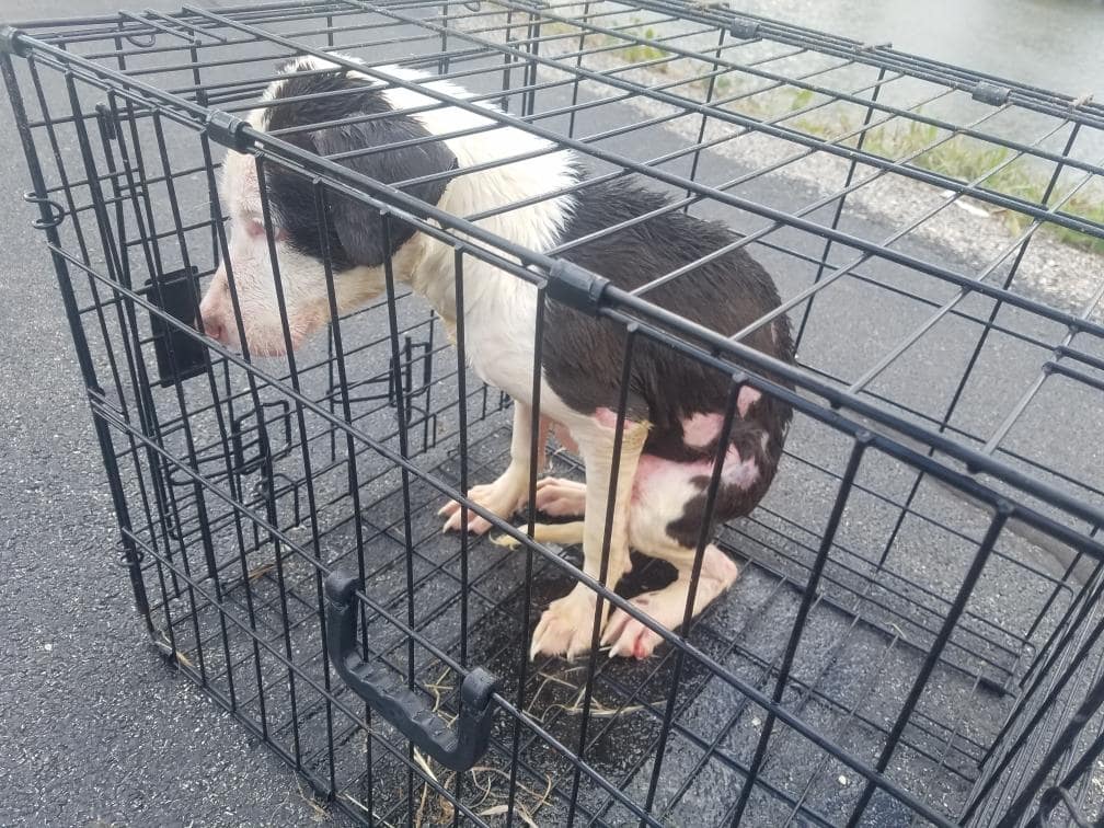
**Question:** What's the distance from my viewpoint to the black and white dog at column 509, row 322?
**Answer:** 850 millimetres

